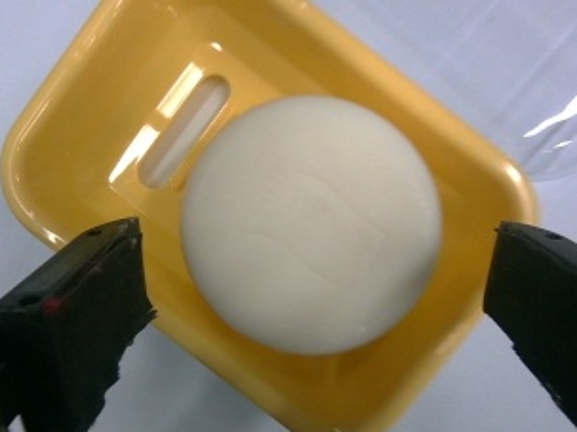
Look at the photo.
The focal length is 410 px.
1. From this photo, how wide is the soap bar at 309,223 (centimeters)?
Approximately 6.7 centimeters.
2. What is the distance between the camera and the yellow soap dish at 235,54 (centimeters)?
Approximately 13.9 centimeters.
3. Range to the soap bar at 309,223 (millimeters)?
Approximately 103 millimeters.
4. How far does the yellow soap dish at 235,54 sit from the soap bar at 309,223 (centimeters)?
Approximately 7.1 centimeters.
